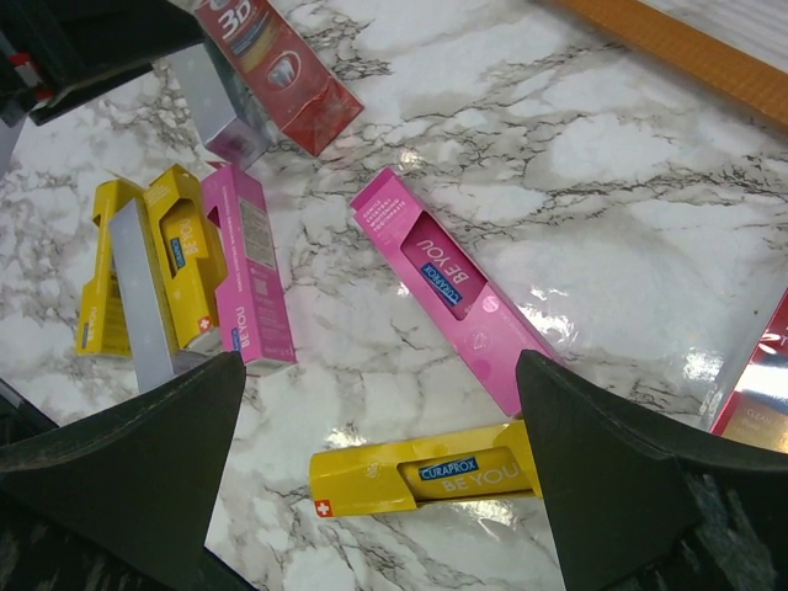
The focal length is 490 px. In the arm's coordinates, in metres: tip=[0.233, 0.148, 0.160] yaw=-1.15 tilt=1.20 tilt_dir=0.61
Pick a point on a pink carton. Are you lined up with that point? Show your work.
Pink carton: pixel (483, 325)
Going straight down, the gripper lands at: (486, 392)
Offset right in the picture ≈ 0.001 m
Offset up in the picture ≈ 0.035 m
Picture right, in the arm's axes = (cos(yaw), sin(yaw)) = (cos(-1.15), sin(-1.15)) = (0.408, -0.913)
Picture up, in the arm's axes = (-sin(yaw), cos(yaw)) = (0.913, 0.408)
Move = offset right × picture right + offset up × picture up = 0.001 × (0.408, -0.913) + 0.035 × (0.913, 0.408) = (0.032, 0.013) m
Target = tip + move = (0.233, 0.148) + (0.032, 0.013) = (0.265, 0.161) m
Length of the move = √(0.032² + 0.013²) = 0.035 m
Lined up (within 0.02 m)? 0.035 ≥ 0.02, so no
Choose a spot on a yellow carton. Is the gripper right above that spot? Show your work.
Yellow carton: pixel (485, 462)
Going straight down, the gripper lands at: (486, 392)
Offset right in the picture ≈ -0.004 m
Offset up in the picture ≈ -0.034 m
Picture right, in the arm's axes = (cos(yaw), sin(yaw)) = (cos(-1.15), sin(-1.15)) = (0.408, -0.913)
Picture up, in the arm's axes = (-sin(yaw), cos(yaw)) = (0.913, 0.408)
Move = offset right × picture right + offset up × picture up = -0.004 × (0.408, -0.913) + (-0.034) × (0.913, 0.408) = (-0.033, -0.010) m
Target = tip + move = (0.233, 0.148) + (-0.033, -0.010) = (0.200, 0.138) m
Length of the move = √((-0.033)² + (-0.010)²) = 0.034 m
Lined up (within 0.02 m)? 0.034 ≥ 0.02, so no
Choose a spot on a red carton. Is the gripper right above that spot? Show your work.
Red carton: pixel (304, 99)
Going straight down, the gripper lands at: (486, 392)
Offset right in the picture ≈ -0.113 m
Offset up in the picture ≈ 0.210 m
Picture right, in the arm's axes = (cos(yaw), sin(yaw)) = (cos(-1.15), sin(-1.15)) = (0.408, -0.913)
Picture up, in the arm's axes = (-sin(yaw), cos(yaw)) = (0.913, 0.408)
Move = offset right × picture right + offset up × picture up = -0.113 × (0.408, -0.913) + 0.210 × (0.913, 0.408) = (0.146, 0.189) m
Target = tip + move = (0.233, 0.148) + (0.146, 0.189) = (0.379, 0.337) m
Length of the move = √(0.146² + 0.189²) = 0.239 m
Lined up (within 0.02 m)? 0.239 ≥ 0.02, so no
